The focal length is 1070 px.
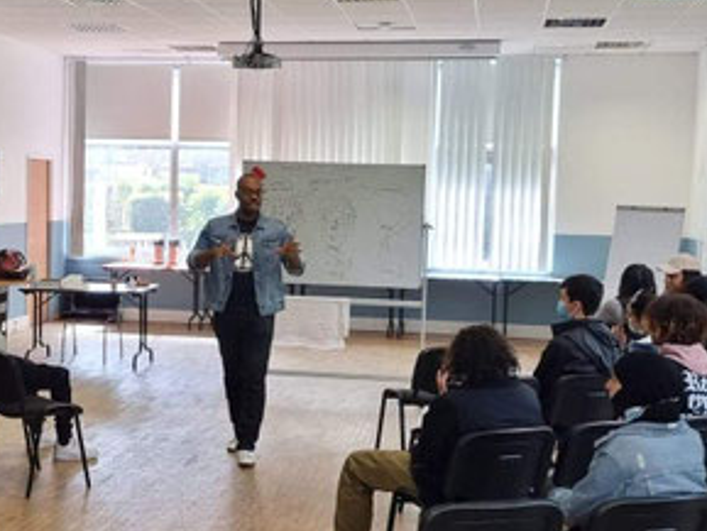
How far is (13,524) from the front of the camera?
5.14 m

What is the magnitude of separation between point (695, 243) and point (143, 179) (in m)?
6.79

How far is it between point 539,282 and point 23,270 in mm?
6120

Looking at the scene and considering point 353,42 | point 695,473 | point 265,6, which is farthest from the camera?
point 353,42

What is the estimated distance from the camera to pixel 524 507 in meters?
3.11

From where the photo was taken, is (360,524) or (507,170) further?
(507,170)

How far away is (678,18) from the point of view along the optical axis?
10.8 meters

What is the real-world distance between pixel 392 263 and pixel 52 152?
4.97 metres

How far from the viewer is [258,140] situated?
44.4 ft

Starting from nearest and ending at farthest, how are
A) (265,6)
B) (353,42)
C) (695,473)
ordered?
(695,473) < (265,6) < (353,42)

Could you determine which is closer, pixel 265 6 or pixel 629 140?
pixel 265 6

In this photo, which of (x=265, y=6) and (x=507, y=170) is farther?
(x=507, y=170)

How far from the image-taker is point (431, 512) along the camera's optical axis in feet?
10.1

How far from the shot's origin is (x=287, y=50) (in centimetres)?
1242

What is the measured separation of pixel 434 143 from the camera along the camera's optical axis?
13.4 meters

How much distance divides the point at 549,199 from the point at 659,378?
32.6 feet

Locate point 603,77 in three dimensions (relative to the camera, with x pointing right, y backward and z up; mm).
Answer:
(2970, -13375, 2274)

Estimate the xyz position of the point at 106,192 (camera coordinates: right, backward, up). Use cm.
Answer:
(-329, -1399, 98)

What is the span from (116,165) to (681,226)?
6.99m

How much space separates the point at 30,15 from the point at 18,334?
3649 mm

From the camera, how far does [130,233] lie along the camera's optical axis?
1394cm

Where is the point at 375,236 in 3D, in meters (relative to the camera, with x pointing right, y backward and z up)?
(0.21, -11.08, 0.30)

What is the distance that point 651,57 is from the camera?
13.3 metres
